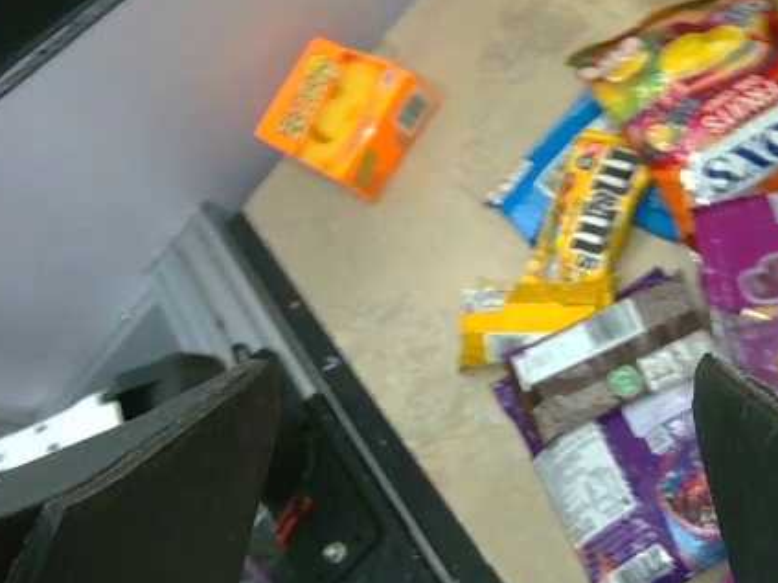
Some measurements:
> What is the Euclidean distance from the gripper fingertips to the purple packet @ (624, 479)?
Distance is 27.0 centimeters.
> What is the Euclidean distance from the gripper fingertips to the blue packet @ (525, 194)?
Distance is 35.8 centimeters.
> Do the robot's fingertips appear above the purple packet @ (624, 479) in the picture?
Yes.
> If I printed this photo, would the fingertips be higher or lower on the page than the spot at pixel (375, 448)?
The fingertips are higher in the photo.
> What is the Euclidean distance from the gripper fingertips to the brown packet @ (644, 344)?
Distance is 26.8 centimeters.
